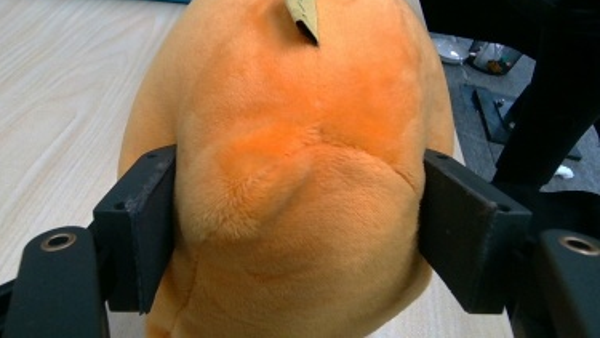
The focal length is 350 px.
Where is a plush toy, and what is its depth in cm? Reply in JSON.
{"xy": [301, 120], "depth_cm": 6.7}
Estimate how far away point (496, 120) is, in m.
1.258
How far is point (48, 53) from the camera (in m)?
0.242
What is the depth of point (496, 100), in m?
1.345
